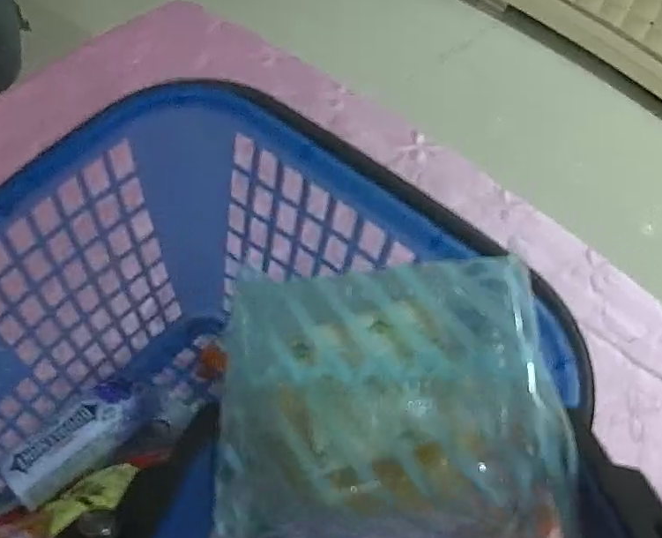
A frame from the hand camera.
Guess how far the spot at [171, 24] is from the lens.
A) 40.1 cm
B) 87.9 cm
A
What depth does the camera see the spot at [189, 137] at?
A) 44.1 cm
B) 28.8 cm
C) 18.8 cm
C
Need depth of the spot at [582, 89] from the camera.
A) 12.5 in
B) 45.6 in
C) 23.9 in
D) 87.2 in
B
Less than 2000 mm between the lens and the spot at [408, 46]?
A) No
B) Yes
B
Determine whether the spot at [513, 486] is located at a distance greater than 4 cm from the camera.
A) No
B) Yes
B
